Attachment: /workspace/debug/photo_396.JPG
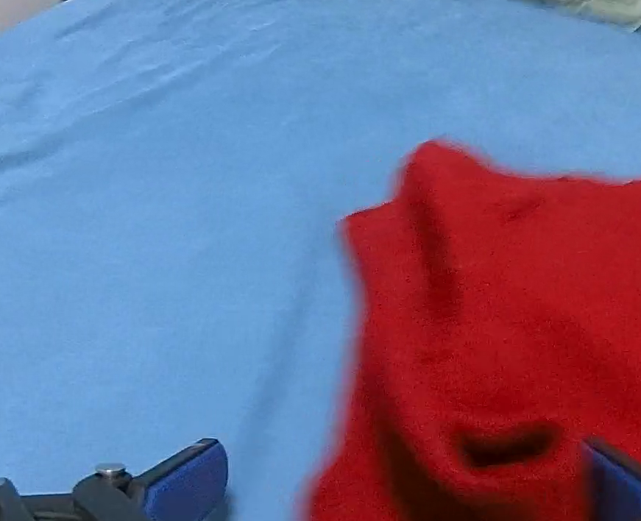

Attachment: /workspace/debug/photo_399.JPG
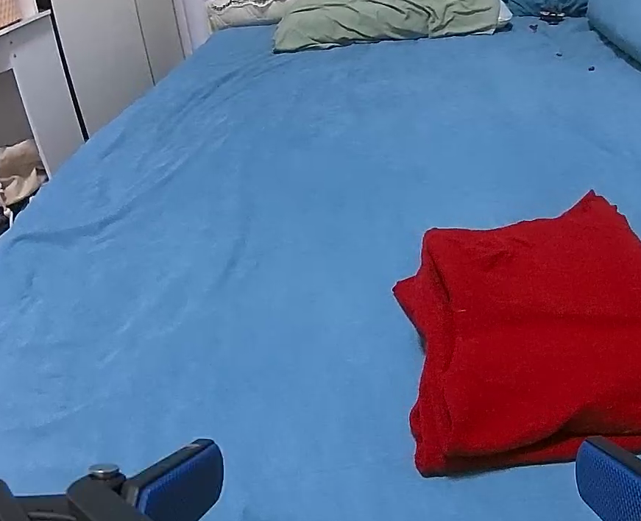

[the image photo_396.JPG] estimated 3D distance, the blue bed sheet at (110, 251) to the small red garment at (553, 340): 20.8 cm
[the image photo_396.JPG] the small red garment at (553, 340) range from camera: 19.9 cm
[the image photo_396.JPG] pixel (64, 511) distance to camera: 8.8 cm
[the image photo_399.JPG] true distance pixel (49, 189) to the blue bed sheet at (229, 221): 40.8 cm
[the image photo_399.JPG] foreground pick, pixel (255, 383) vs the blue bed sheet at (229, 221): Pixel (255, 383)
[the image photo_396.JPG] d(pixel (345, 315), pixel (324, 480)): 8.3 cm
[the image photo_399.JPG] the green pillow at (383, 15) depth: 139.7 cm
